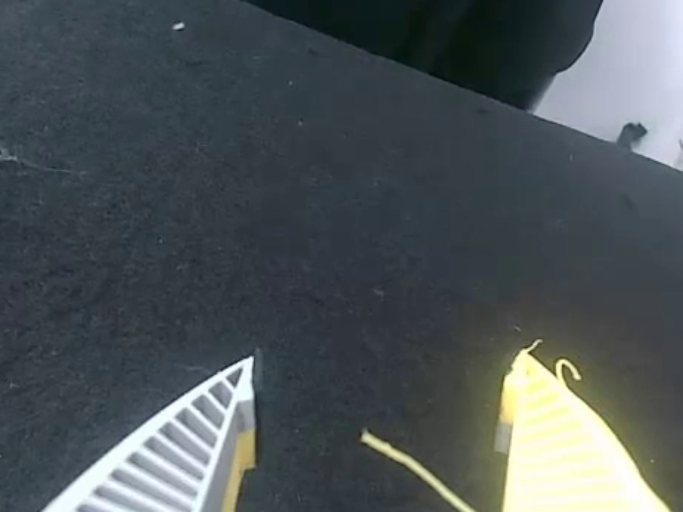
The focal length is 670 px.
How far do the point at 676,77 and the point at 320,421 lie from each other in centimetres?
193.4

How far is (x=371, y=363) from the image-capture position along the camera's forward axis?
0.904ft

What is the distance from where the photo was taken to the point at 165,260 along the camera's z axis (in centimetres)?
29.0

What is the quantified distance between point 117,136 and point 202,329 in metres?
0.130

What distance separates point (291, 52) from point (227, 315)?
0.786ft

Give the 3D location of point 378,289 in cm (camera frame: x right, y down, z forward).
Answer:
(1.7, 1.6, 31.1)

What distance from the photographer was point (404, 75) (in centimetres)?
47.5

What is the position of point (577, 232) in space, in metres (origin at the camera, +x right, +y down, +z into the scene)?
(0.138, -0.014, 0.395)

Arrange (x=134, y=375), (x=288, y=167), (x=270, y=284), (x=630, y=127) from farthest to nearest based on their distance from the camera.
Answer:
(x=630, y=127)
(x=288, y=167)
(x=270, y=284)
(x=134, y=375)

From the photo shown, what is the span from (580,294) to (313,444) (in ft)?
0.598

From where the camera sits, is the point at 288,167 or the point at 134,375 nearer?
the point at 134,375

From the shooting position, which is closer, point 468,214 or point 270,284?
point 270,284

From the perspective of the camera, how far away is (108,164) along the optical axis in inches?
12.75

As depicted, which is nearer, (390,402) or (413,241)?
(390,402)

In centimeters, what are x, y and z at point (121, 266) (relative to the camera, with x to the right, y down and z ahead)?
(-9.2, 0.4, 28.0)

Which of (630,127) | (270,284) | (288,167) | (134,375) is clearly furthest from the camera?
(630,127)

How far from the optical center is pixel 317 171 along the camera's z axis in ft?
1.200

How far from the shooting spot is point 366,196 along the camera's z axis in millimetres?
362

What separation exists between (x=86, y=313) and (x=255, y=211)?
100mm

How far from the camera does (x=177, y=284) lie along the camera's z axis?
0.282 m

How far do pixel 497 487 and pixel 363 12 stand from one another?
594mm

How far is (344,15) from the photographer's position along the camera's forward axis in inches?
28.85

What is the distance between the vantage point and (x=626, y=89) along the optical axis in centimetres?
193.4
